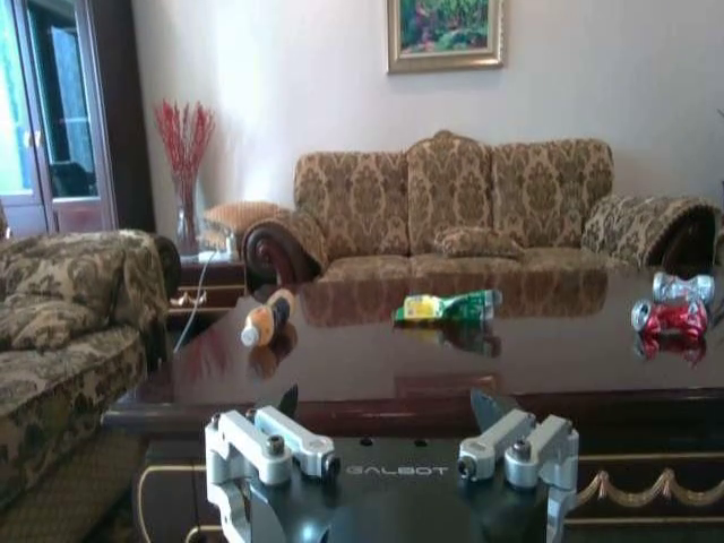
The point at x=197, y=439 is at a depth of 0.64 m.
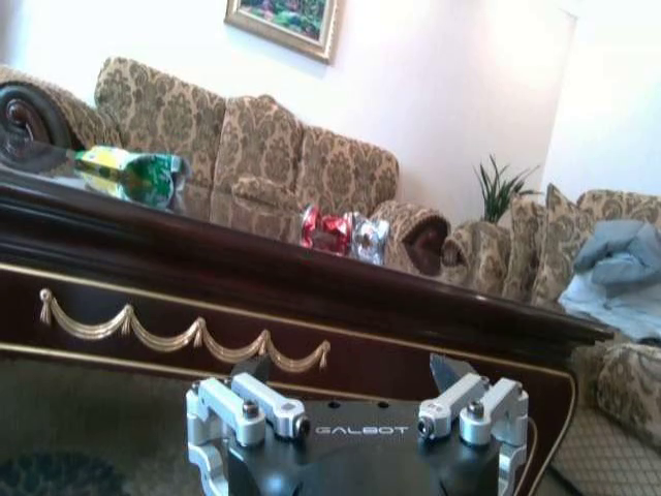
The point at x=213, y=240 is at a depth of 0.53 m.
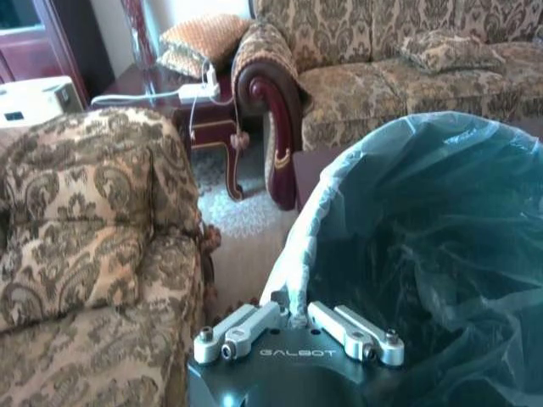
The point at x=299, y=290 is at a depth of 0.17 m.
